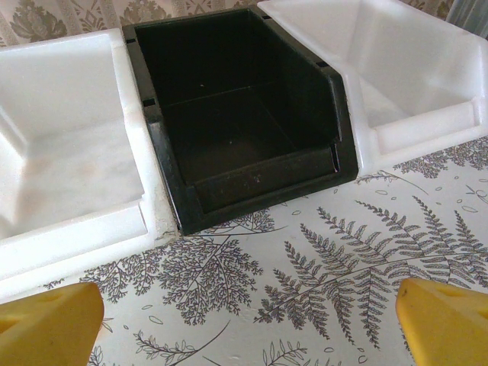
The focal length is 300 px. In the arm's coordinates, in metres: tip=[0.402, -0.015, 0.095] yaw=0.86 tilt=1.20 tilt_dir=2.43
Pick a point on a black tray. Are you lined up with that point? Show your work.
Black tray: pixel (237, 114)
Spot straight below the gripper: (253, 360)
Error right in the image ≈ -0.009 m
Error up in the image ≈ 0.208 m
Image right, in the arm's axes = (cos(yaw), sin(yaw)) = (cos(0.86), sin(0.86)) = (0.652, 0.758)
Image up, in the arm's axes = (-sin(yaw), cos(yaw)) = (-0.758, 0.652)
Move = error right * image right + error up * image up = -0.009 * (0.652, 0.758) + 0.208 * (-0.758, 0.652) = (-0.164, 0.129) m
Target = tip + move = (0.402, -0.015) + (-0.164, 0.129) = (0.238, 0.114) m
Length of the move = sqrt((-0.164)^2 + 0.129^2) = 0.209 m
Lined up (within 0.02 m)? 0.209 >= 0.02, so no
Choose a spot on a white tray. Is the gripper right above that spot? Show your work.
White tray: pixel (69, 152)
Spot straight below the gripper: (253, 360)
Error right in the image ≈ -0.154 m
Error up in the image ≈ 0.160 m
Image right, in the arm's axes = (cos(yaw), sin(yaw)) = (cos(0.86), sin(0.86)) = (0.652, 0.758)
Image up, in the arm's axes = (-sin(yaw), cos(yaw)) = (-0.758, 0.652)
Move = error right * image right + error up * image up = -0.154 * (0.652, 0.758) + 0.160 * (-0.758, 0.652) = (-0.222, -0.012) m
Target = tip + move = (0.402, -0.015) + (-0.222, -0.012) = (0.180, -0.027) m
Length of the move = sqrt((-0.222)^2 + (-0.012)^2) = 0.222 m
Lined up (within 0.02 m)? 0.222 >= 0.02, so no
